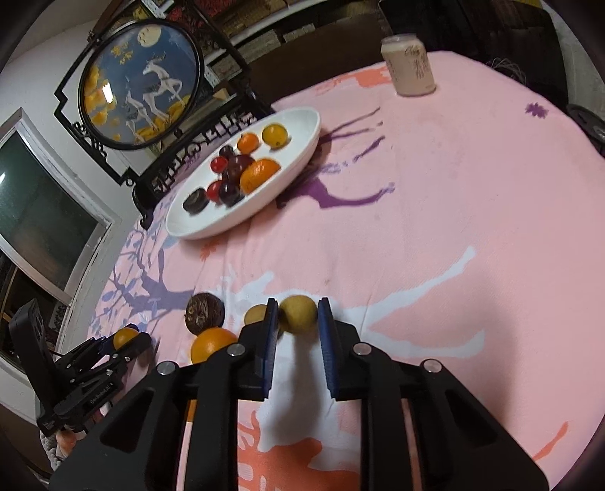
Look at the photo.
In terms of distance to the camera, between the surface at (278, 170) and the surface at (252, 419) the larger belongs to the surface at (278, 170).
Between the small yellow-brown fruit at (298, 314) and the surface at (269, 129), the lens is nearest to the small yellow-brown fruit at (298, 314).
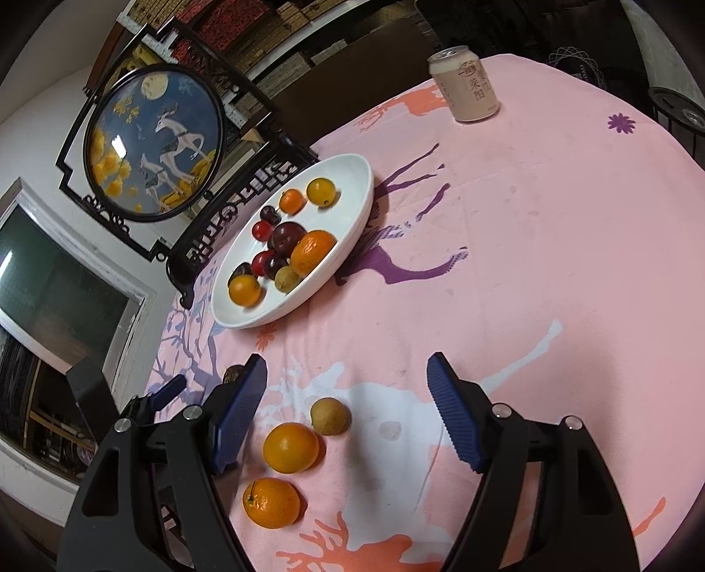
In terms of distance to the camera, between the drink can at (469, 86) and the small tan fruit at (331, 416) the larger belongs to the drink can.
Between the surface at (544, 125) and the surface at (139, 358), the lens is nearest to the surface at (544, 125).
